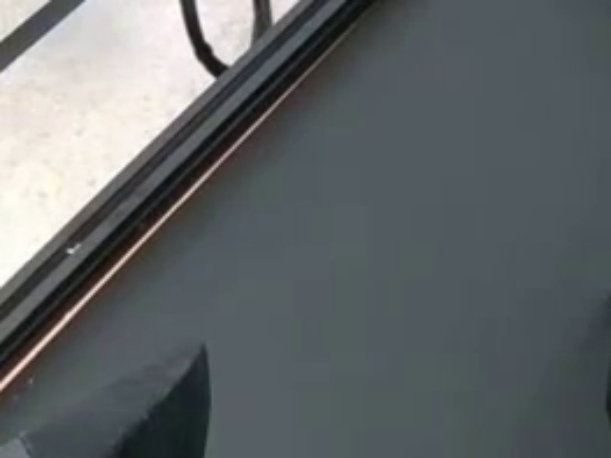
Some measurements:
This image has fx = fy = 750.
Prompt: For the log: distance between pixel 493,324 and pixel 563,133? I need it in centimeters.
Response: Approx. 9.9 centimeters

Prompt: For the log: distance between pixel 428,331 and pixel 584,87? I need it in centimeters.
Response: Approx. 14.2 centimeters

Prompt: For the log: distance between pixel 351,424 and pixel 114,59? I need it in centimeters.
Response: Approx. 136.8 centimeters

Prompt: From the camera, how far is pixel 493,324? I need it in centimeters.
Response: Approx. 29.5 centimeters

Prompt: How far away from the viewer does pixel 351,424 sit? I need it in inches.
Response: Approx. 11.2 inches

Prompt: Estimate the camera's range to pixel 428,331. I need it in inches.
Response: Approx. 11.7 inches

